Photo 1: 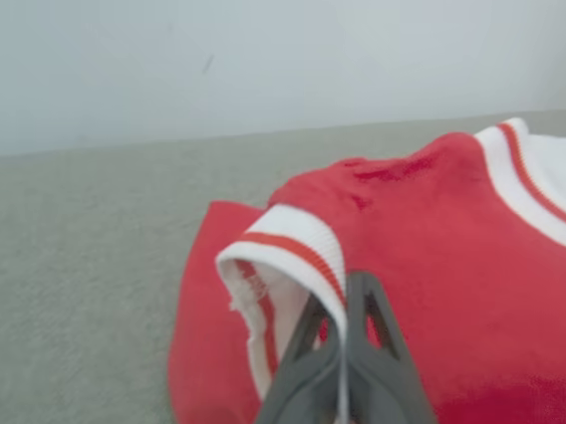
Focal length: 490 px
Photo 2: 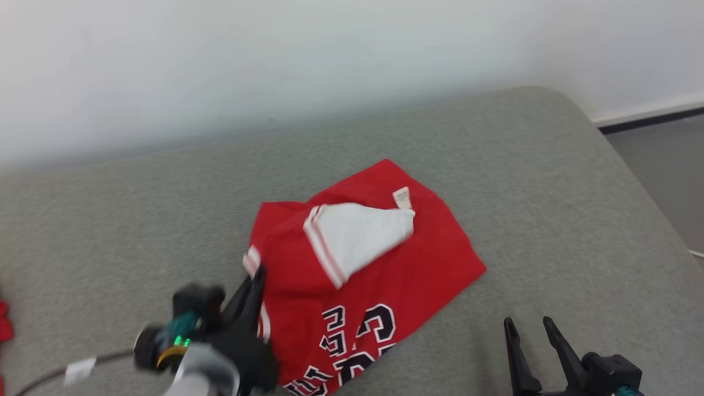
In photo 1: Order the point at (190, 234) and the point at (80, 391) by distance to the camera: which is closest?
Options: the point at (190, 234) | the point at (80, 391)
the point at (80, 391)
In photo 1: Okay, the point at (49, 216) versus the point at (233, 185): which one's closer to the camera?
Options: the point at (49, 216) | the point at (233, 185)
the point at (49, 216)
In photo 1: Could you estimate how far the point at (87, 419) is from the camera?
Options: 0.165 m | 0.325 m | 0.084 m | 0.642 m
0.165 m
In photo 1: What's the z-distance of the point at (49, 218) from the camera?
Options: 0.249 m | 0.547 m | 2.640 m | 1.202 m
0.249 m
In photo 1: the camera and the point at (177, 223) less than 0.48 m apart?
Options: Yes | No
Yes
